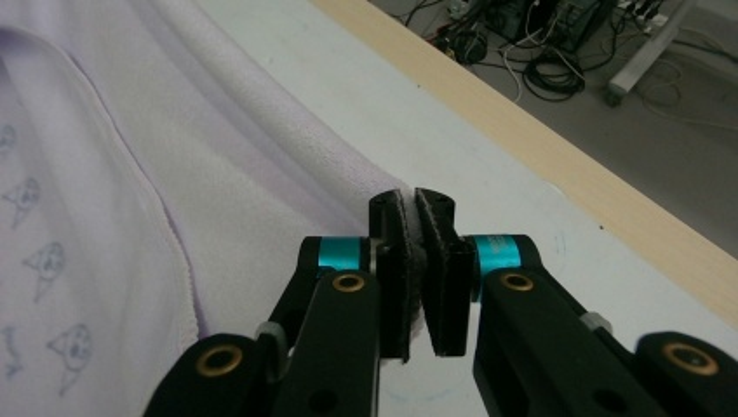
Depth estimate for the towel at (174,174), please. Around 9.1 inches
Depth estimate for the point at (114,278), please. Around 8.9 inches
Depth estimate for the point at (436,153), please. Around 12.4 inches
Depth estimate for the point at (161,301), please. Around 8.4 inches
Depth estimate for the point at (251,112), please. Around 7.9 inches
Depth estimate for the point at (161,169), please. Around 9.3 inches
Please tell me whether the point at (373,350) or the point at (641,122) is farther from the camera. The point at (641,122)
